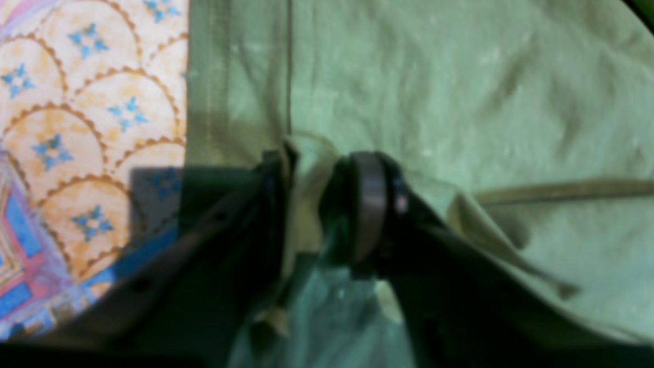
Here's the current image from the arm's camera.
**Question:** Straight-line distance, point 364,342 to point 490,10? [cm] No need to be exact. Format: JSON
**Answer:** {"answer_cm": 15}

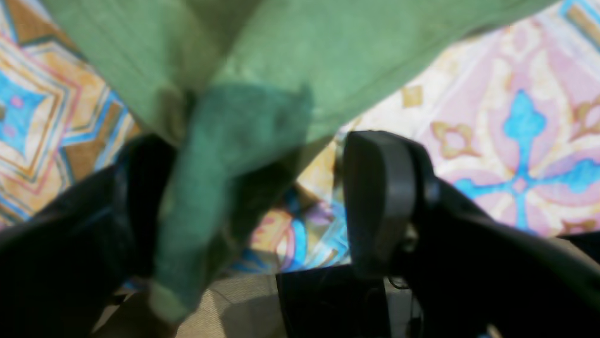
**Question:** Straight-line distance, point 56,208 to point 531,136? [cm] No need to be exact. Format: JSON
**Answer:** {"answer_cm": 15}

